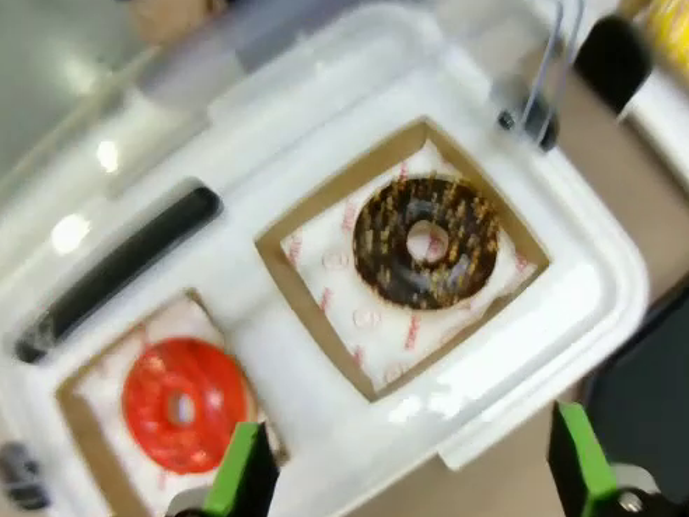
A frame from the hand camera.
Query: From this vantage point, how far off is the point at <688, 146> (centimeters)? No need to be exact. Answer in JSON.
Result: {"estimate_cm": 31}
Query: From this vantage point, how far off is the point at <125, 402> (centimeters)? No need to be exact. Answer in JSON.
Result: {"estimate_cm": 31}
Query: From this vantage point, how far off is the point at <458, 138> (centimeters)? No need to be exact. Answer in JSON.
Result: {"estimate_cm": 35}
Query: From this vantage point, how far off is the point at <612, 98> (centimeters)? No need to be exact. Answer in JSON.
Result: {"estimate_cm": 33}
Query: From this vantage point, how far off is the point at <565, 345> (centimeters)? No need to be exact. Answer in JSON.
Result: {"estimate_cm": 30}
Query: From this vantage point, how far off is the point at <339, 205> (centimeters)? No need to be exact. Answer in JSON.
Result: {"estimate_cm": 34}
